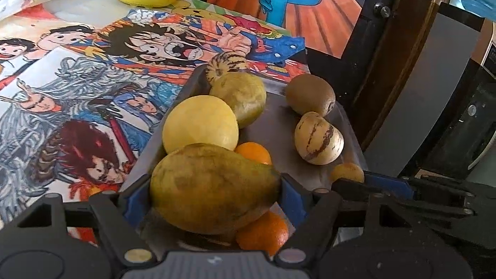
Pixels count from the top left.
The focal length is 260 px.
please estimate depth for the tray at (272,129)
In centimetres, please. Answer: Maybe 27.5 cm.
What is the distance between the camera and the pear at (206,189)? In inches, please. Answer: It's 4.5 in away.
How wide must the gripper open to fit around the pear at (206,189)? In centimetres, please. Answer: I'd say 6.0 cm.
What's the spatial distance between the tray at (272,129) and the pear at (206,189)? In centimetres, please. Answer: 17.3 cm
